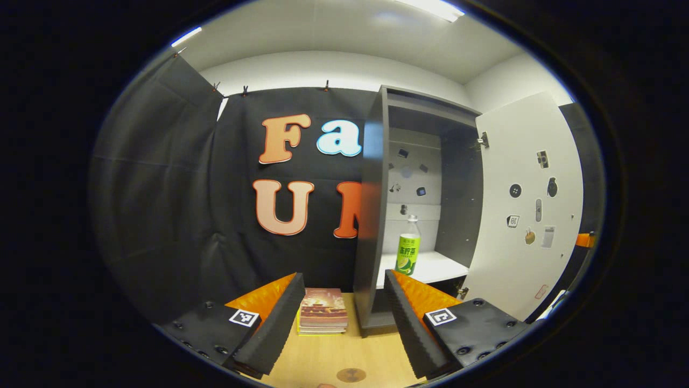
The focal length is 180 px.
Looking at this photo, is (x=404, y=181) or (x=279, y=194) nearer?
(x=404, y=181)

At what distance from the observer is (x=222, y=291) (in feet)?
2.20

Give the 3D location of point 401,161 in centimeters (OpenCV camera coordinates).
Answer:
(25.6, -17.0, 71.5)

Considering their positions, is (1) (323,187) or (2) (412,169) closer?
(2) (412,169)

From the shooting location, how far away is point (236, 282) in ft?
2.66

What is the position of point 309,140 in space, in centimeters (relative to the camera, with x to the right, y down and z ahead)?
(-18.4, -34.1, 87.6)

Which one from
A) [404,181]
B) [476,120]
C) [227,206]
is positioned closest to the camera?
[476,120]

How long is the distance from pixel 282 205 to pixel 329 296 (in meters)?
0.55

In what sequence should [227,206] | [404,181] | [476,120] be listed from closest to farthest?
[476,120], [404,181], [227,206]

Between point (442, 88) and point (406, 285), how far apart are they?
5.812 ft

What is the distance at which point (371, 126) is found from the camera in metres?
0.57

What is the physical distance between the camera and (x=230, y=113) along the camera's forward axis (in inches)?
30.88

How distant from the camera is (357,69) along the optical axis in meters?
1.00

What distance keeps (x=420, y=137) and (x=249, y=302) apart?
2.860 ft

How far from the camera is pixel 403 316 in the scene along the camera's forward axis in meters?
0.07

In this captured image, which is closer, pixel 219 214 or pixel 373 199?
pixel 373 199

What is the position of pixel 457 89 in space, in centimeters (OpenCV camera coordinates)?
(111.8, -118.5, 109.6)

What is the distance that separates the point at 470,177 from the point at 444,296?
604 mm

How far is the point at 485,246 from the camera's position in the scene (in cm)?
38.0

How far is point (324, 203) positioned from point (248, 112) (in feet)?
2.66

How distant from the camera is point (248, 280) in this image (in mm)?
873

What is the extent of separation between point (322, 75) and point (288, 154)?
759 mm

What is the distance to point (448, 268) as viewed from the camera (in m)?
0.48
